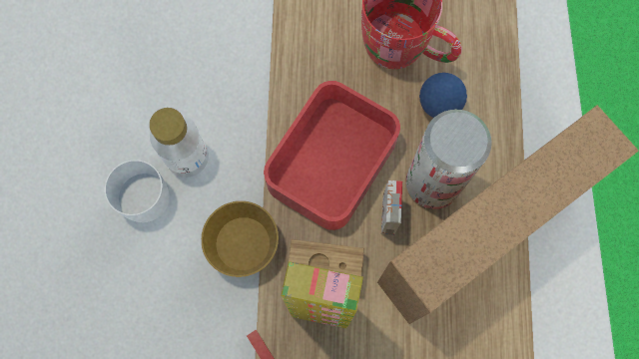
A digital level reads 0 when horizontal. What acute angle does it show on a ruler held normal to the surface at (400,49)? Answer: about 2°
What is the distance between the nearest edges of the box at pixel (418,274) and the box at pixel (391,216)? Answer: about 0.025 metres
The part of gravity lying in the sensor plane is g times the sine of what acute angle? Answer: about 15°
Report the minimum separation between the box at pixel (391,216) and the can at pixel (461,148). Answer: about 0.012 metres
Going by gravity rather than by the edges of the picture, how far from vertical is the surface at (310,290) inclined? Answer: about 90°
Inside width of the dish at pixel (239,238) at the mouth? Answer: about 0.067 metres
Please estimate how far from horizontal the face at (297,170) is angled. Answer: about 0°
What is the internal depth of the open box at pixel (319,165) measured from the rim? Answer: about 0.036 metres
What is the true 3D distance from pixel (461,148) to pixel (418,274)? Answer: about 0.105 metres
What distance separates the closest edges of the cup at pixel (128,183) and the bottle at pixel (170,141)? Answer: about 0.010 metres
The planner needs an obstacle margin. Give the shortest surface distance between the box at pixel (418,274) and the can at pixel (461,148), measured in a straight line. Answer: about 0.017 metres
